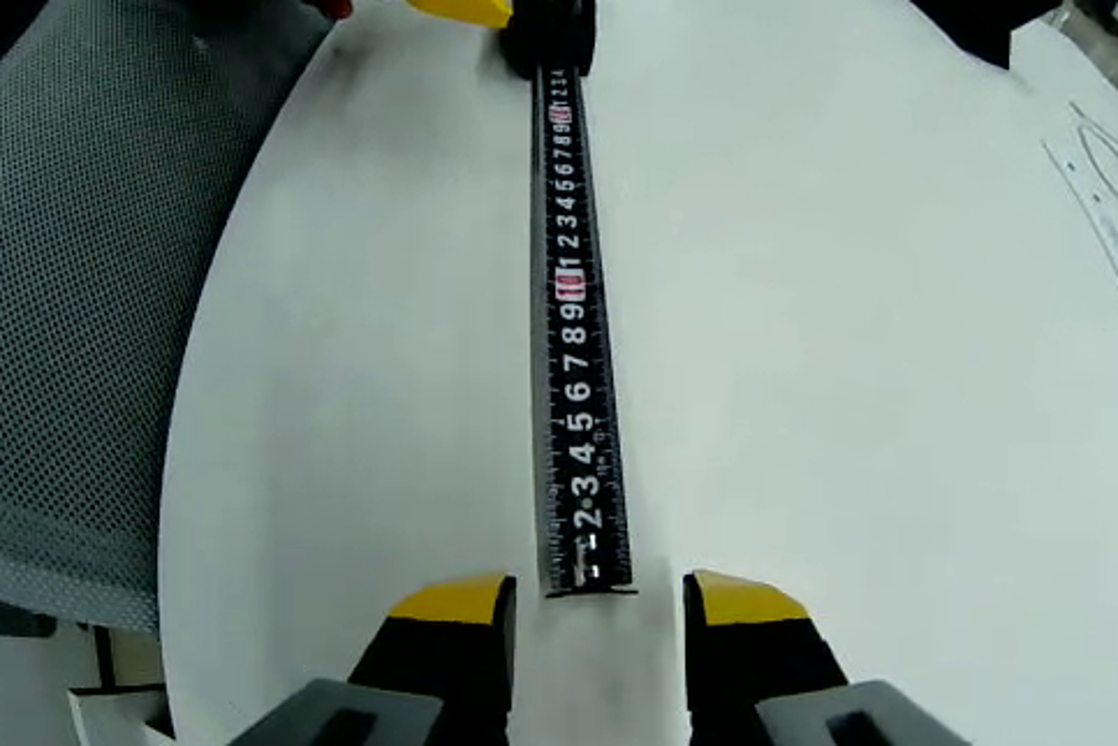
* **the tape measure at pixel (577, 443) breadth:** 2.5 cm
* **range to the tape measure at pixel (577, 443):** 14.4 cm
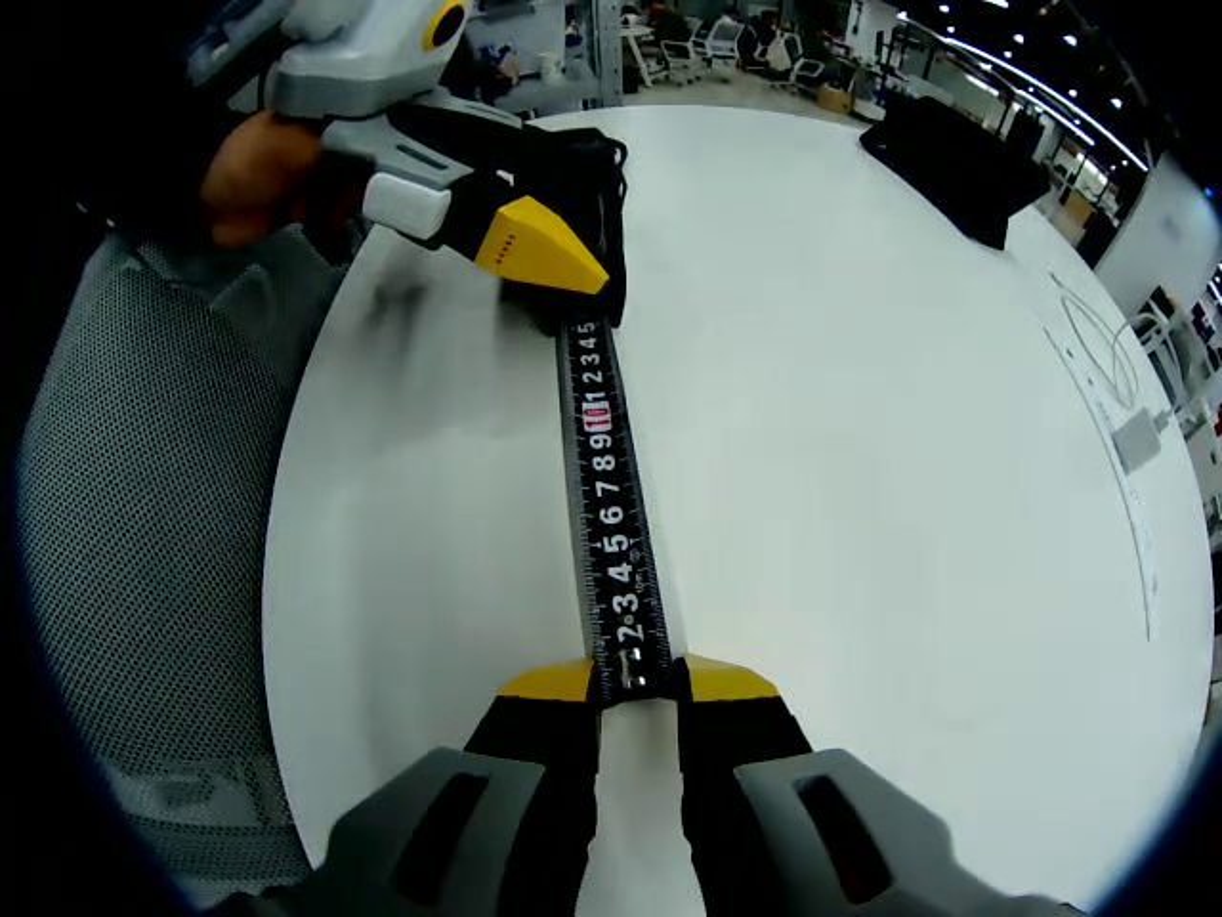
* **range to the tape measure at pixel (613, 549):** 12.7 cm
